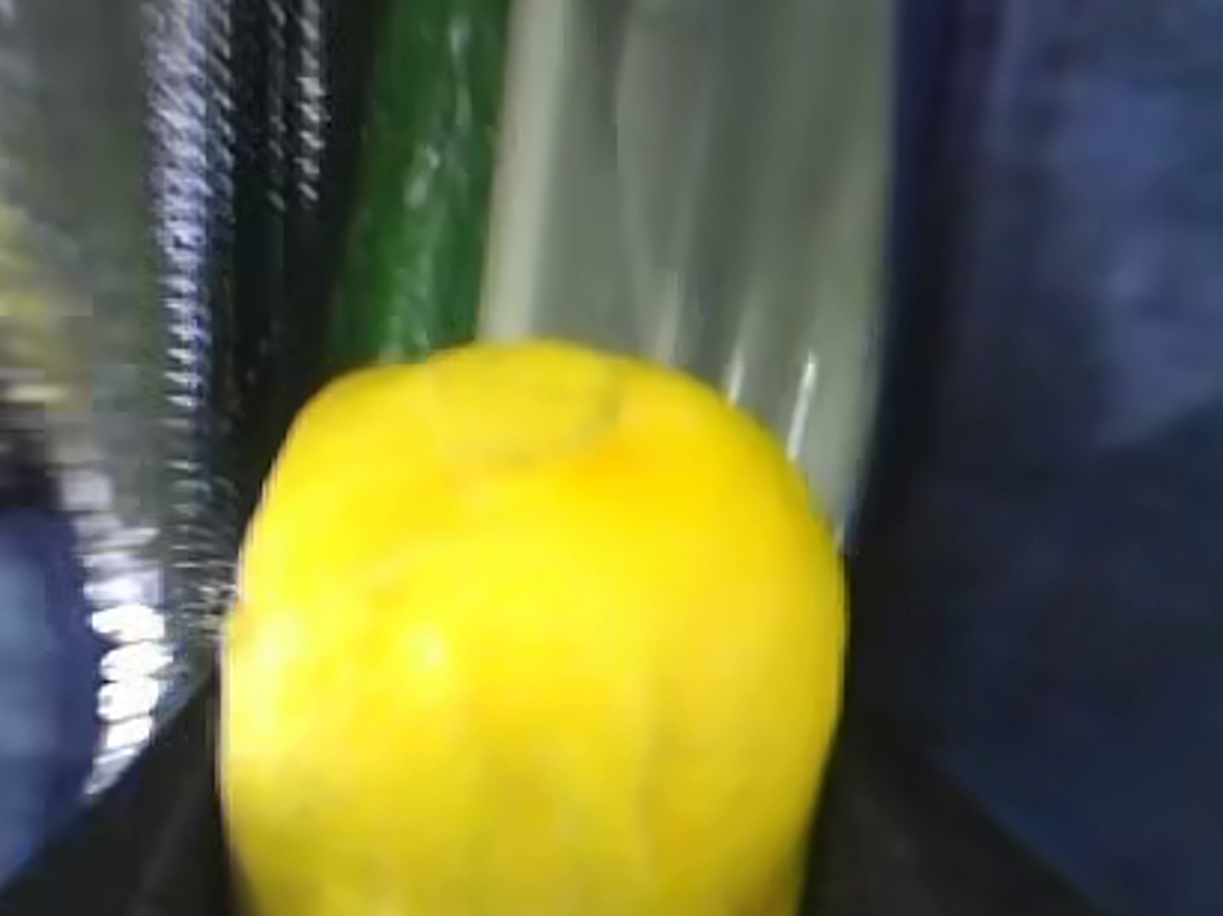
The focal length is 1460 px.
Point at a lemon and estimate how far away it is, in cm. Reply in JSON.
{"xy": [532, 640], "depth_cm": 8.4}
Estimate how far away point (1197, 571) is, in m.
0.102
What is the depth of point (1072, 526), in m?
0.104
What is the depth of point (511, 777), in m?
0.085
